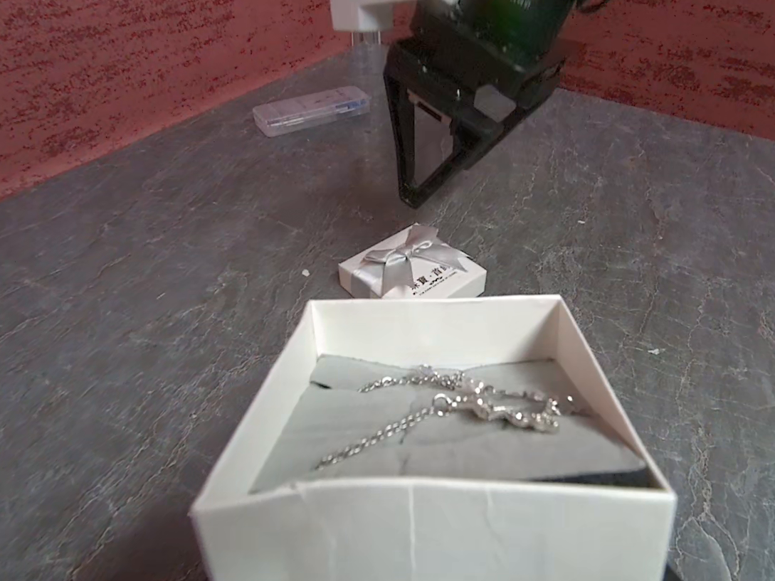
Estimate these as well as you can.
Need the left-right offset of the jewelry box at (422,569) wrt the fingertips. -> My estimate is 2 mm to the left.
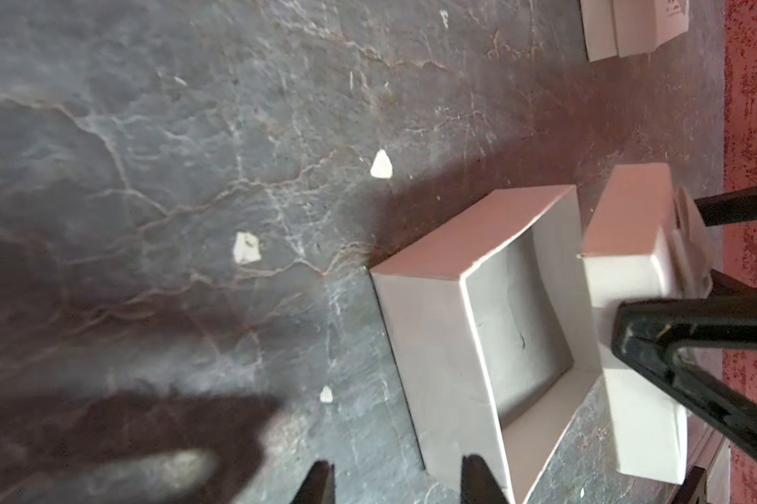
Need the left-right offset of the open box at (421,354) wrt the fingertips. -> My estimate is 6 mm to the right.
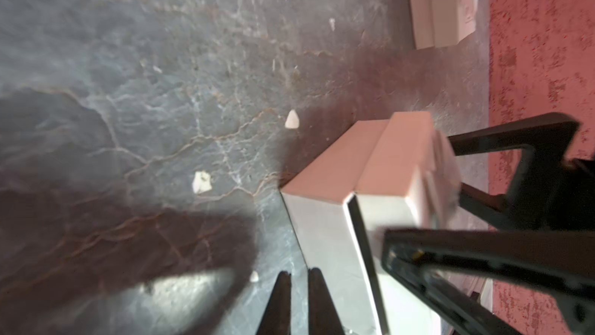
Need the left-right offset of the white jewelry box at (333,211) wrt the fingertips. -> My estimate is 12 mm to the right.
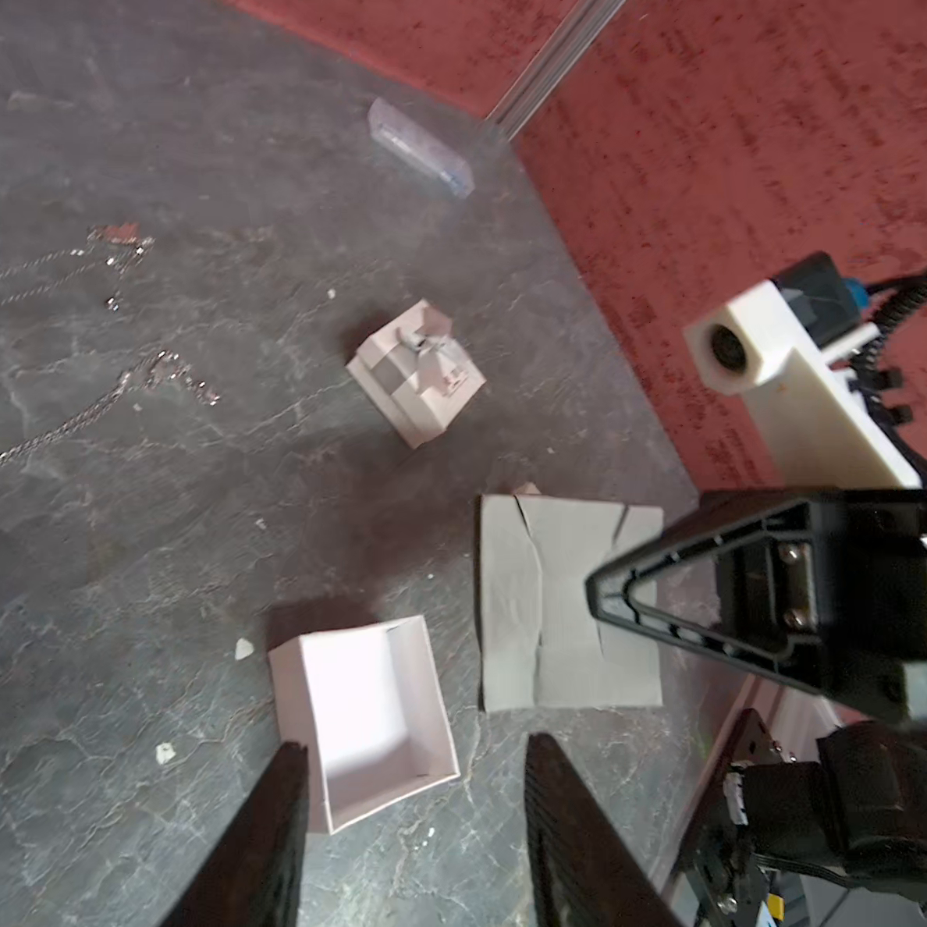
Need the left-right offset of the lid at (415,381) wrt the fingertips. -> My estimate is 1 mm to the left.
